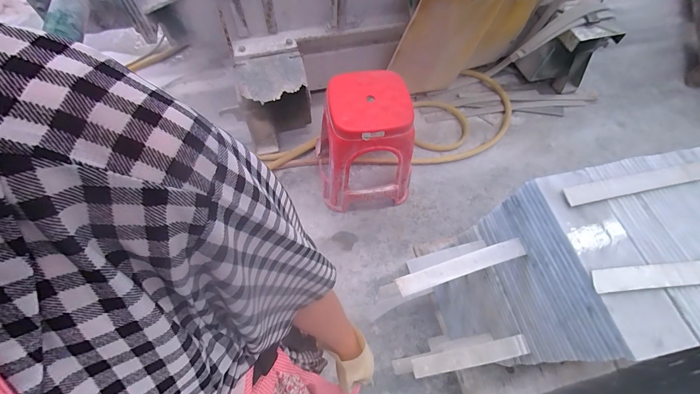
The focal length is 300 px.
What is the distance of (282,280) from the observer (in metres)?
0.254

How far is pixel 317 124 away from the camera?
151.2cm

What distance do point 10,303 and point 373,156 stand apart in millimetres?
1422

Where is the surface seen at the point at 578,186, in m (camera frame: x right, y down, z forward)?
(0.418, -0.019, 0.556)

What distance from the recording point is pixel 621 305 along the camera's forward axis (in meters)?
0.461

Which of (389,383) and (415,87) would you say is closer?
(389,383)

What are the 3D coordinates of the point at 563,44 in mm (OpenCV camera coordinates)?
(1090, -777, 1551)

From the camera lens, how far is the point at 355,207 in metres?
1.414

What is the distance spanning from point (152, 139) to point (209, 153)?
0.97 inches

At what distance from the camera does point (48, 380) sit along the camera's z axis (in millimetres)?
131

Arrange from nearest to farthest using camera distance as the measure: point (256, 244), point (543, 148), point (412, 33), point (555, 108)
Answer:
point (256, 244) → point (412, 33) → point (543, 148) → point (555, 108)

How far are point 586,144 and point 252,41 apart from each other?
1.749m

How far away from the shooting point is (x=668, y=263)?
0.491 metres

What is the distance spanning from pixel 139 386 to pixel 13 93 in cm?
14.6

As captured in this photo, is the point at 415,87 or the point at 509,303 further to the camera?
the point at 415,87

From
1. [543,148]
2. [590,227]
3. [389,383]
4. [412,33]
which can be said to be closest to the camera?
[590,227]

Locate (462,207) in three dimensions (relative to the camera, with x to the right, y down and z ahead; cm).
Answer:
(51.7, 4.8, 140.2)

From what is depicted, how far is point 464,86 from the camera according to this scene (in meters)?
1.839

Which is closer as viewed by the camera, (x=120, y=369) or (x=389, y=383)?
(x=120, y=369)

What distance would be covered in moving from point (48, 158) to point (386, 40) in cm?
162.1

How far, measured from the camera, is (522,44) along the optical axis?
1.730 metres

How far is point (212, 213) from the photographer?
0.147m

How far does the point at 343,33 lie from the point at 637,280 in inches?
50.86
